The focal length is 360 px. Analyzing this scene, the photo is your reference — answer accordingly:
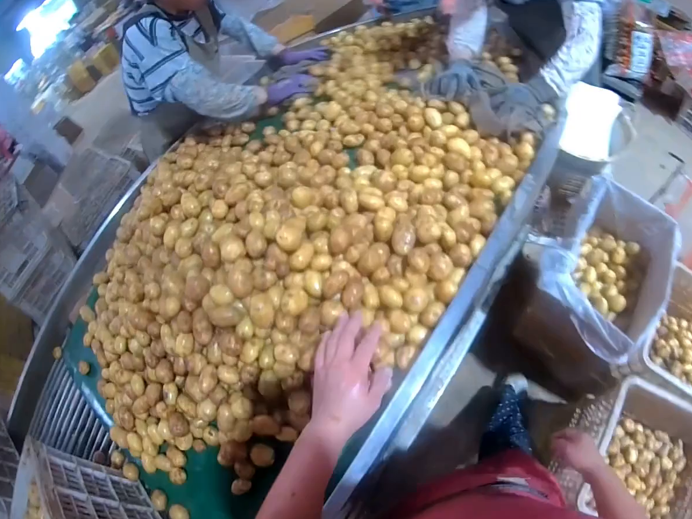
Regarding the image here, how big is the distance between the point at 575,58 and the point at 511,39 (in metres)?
0.35

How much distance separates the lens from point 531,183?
0.62 m

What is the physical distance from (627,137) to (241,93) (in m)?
1.19

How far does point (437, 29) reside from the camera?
106.8 centimetres

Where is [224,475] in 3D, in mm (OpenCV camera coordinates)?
(-258, 411, 582)

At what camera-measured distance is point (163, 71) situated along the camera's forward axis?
0.72 metres

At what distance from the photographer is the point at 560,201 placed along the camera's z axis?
1.50 meters

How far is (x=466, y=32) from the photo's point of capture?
817 mm

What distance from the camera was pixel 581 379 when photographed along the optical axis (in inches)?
36.54

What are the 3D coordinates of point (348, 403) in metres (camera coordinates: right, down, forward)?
(-0.001, 0.173, 0.407)

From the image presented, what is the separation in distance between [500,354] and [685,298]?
718mm

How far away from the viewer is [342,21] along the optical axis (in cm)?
175.4

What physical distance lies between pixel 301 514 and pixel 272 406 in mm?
245

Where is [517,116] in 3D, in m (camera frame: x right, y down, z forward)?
(0.377, -0.339, 0.708)

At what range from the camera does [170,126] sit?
3.057 feet

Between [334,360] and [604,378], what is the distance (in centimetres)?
93.0

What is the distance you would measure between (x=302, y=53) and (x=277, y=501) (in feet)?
3.68

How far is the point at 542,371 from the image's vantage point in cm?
106.9

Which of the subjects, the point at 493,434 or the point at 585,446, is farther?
the point at 493,434
